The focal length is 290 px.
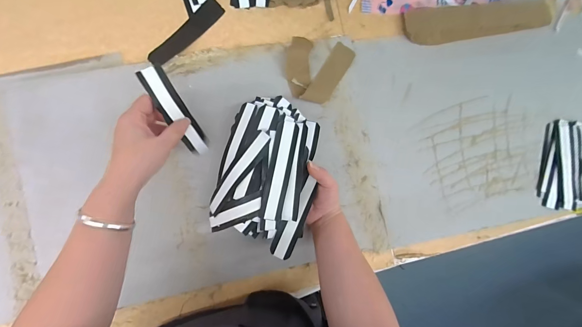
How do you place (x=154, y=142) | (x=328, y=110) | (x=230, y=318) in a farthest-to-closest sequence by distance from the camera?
(x=328, y=110)
(x=230, y=318)
(x=154, y=142)

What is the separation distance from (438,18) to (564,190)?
0.386 metres

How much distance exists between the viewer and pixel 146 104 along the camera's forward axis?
343 mm

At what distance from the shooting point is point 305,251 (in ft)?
1.592

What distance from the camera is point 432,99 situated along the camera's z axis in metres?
0.508

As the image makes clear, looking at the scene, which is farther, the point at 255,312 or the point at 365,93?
the point at 365,93

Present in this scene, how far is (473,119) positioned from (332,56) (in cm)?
27.9

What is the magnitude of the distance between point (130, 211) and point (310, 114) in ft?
0.972

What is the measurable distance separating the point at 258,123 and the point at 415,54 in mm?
305

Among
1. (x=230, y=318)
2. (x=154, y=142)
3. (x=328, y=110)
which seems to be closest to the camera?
(x=154, y=142)

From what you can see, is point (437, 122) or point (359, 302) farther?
point (437, 122)

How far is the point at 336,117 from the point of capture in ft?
1.602

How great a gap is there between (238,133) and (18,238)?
368 mm

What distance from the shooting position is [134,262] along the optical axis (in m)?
0.448

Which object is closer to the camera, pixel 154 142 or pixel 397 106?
pixel 154 142

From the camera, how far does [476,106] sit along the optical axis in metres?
0.519

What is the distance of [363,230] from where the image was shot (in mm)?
494

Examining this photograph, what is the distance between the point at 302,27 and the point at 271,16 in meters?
0.054

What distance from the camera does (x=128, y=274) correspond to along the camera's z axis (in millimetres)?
447

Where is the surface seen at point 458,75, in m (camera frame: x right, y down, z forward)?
(0.296, -0.156, 0.510)

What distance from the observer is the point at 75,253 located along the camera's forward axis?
11.23 inches

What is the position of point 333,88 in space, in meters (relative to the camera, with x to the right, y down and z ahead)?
(0.070, -0.126, 0.481)

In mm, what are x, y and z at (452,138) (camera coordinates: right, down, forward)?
(285, -44, 514)
